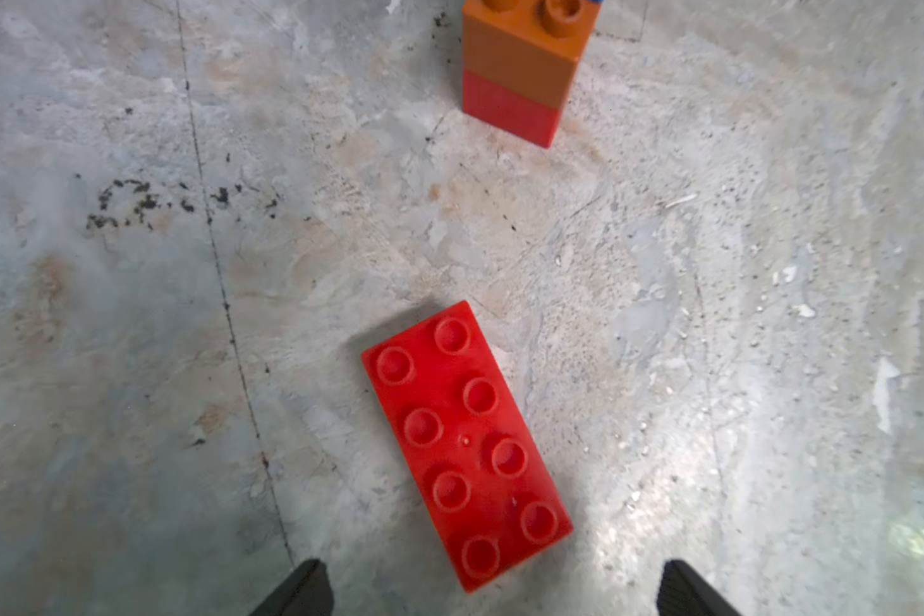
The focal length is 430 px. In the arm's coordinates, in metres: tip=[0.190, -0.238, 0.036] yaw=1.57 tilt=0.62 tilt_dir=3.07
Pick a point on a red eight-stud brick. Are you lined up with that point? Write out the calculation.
Red eight-stud brick: at (467, 448)
Spot straight below the gripper: (492, 554)
Error right in the image ≈ -0.006 m
Error up in the image ≈ 0.024 m
Image right, in the arm's axes = (cos(yaw), sin(yaw)) = (cos(1.57), sin(1.57)) = (0.001, 1.000)
Image up, in the arm's axes = (-sin(yaw), cos(yaw)) = (-1.000, 0.001)
Move = error right × image right + error up × image up = -0.006 × (0.001, 1.000) + 0.024 × (-1.000, 0.001) = (-0.024, -0.006) m
Goal = tip + move = (0.190, -0.238) + (-0.024, -0.006) = (0.166, -0.244) m
Distance to move = √((-0.024)² + (-0.006)²) = 0.025 m
Lined up (within 0.02 m)? 0.025 ≥ 0.02, so no
